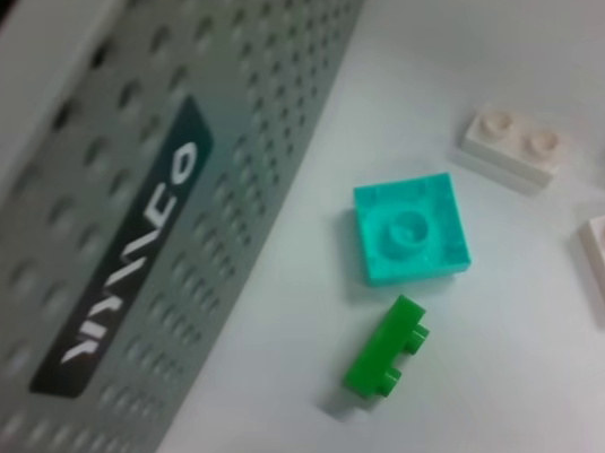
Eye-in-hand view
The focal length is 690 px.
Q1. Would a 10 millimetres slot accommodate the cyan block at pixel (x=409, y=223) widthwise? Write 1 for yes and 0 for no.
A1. 0

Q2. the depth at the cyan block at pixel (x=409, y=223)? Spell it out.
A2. Two hundred nineteen millimetres

